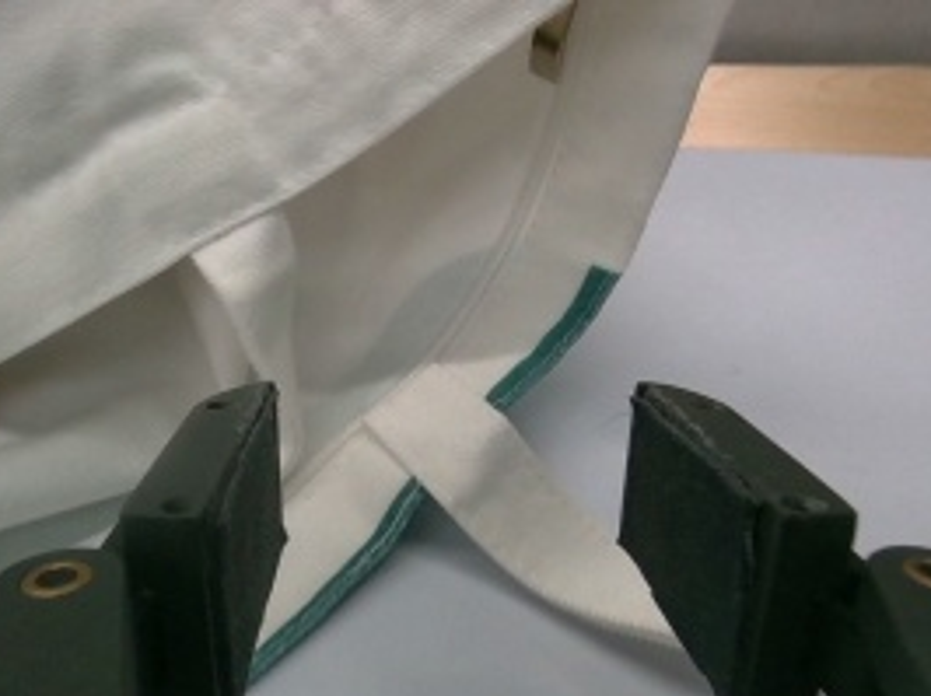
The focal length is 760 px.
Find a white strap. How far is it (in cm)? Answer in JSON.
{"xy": [453, 438], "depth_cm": 17.0}
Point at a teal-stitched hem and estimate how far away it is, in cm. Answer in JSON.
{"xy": [600, 281], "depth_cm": 17.3}
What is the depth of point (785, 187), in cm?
24.4
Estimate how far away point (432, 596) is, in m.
0.168
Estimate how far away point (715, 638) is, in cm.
8.3
